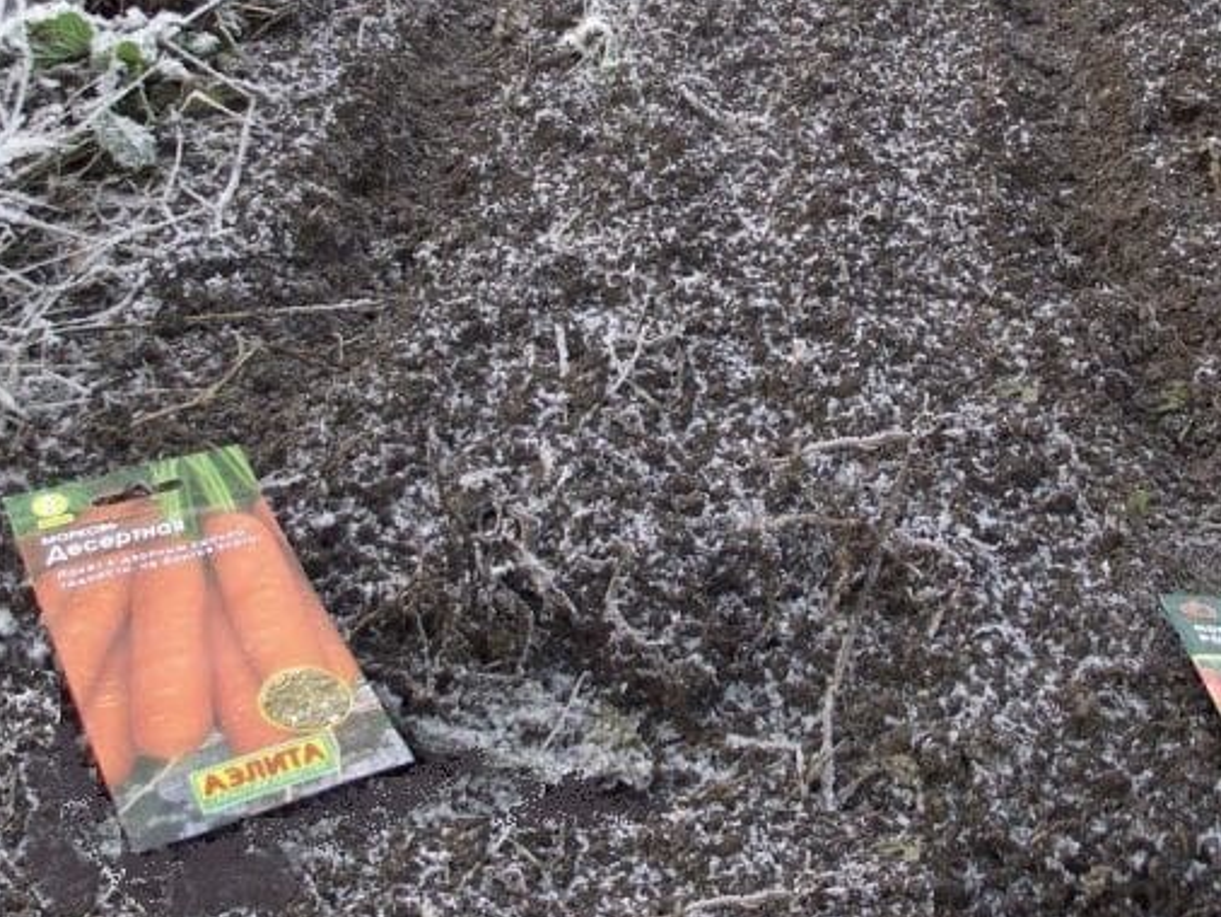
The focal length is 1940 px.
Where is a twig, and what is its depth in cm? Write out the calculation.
Pixel: (230, 317)
Endpoints: (59, 329), (382, 302)
Apparent span = √((382 - 59)² + (329 - 302)²) = 324 px
True span ≈ 15.0 cm
Distance = focal length · true span / apparent span = 1940 · 15.0 / 324 = 89.8 cm
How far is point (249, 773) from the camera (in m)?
0.707
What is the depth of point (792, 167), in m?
0.990
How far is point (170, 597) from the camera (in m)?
0.760
